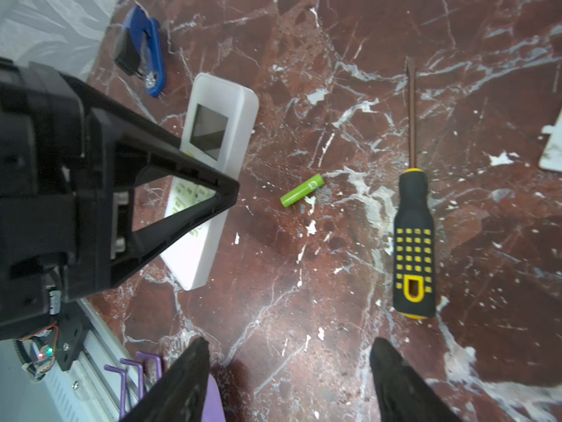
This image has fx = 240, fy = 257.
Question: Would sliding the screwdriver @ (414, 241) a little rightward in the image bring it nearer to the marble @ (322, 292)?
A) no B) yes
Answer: A) no

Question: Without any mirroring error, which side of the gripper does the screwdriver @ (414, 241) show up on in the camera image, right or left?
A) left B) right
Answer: B) right

